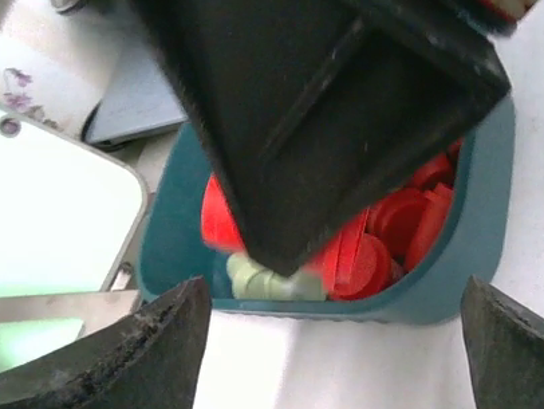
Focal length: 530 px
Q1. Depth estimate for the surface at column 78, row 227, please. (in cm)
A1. Approximately 42.0 centimetres.

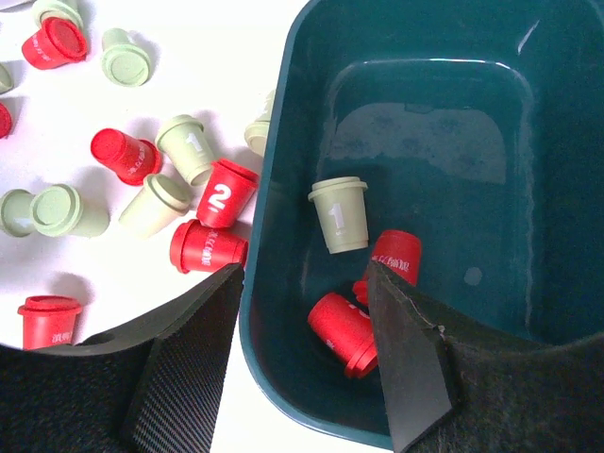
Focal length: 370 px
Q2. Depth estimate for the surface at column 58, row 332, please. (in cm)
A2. Approximately 24.1 centimetres.

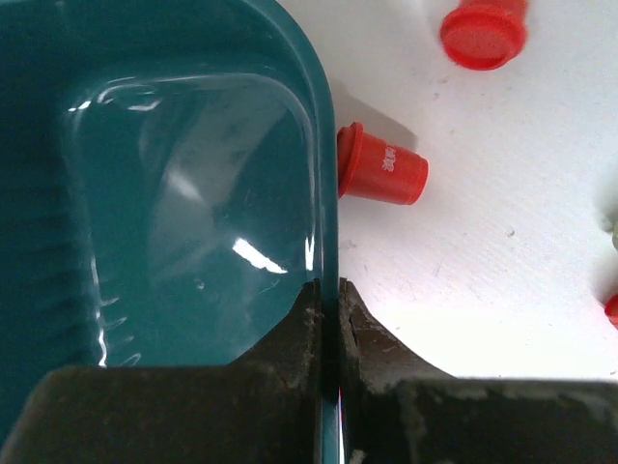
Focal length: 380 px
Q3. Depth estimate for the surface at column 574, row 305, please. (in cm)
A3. Approximately 19.5 centimetres.

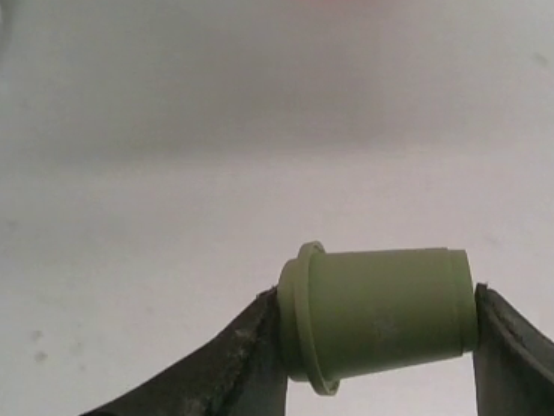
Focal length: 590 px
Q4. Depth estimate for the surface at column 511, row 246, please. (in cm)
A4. Approximately 22.8 centimetres.

